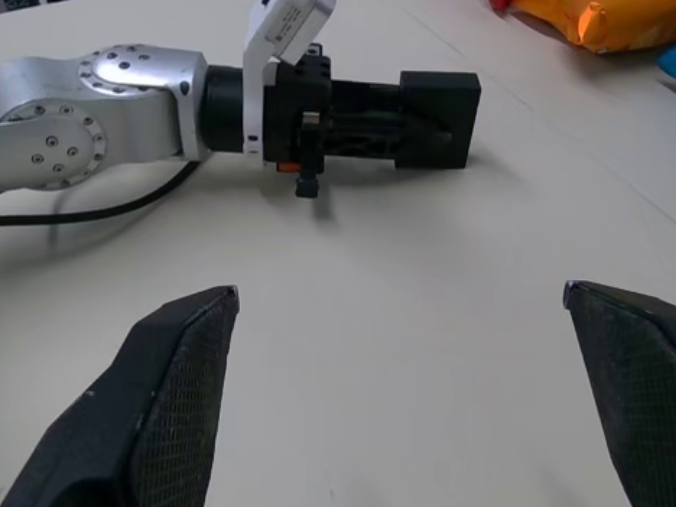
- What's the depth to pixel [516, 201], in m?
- Approximately 0.326 m.
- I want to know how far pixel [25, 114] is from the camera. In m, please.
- It's 0.274 m away.
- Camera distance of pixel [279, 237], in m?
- Depth: 0.318 m.
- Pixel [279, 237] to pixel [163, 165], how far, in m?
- The distance is about 0.107 m.
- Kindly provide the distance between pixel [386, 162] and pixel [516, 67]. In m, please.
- ~0.161 m
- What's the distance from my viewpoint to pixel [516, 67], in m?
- I'd estimate 0.438 m.
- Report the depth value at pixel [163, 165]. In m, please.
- 0.370 m, roughly.
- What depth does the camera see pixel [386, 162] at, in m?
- Roughly 0.358 m from the viewpoint.
